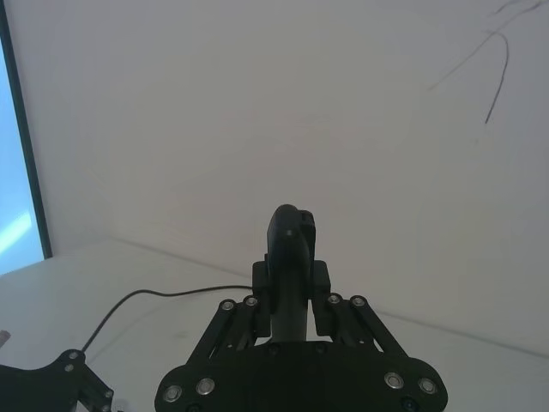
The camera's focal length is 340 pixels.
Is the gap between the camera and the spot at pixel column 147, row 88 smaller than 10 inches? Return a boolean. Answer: false
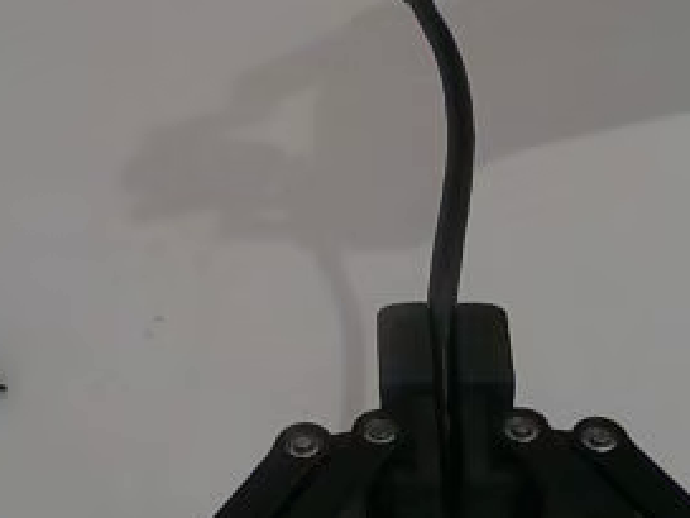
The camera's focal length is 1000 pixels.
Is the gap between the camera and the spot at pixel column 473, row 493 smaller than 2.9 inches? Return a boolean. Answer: false
